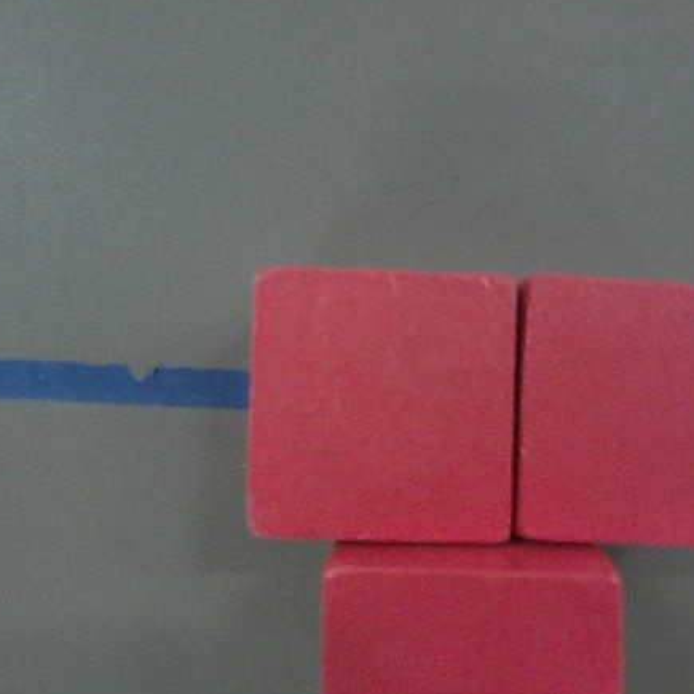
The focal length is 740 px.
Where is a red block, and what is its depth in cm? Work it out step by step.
Pixel: (651, 410)
Opposite edges: (646, 544), (654, 282)
Span in pixels = √((654 - 646)² + (544 - 282)²) = 262 px
Real span ≈ 5.0 cm
Distance = focal length × real span / span in pixels = 740 × 5.0 / 262 = 14.1 cm
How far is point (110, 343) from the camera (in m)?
0.185
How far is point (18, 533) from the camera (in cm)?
18.3
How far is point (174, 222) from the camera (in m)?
0.187
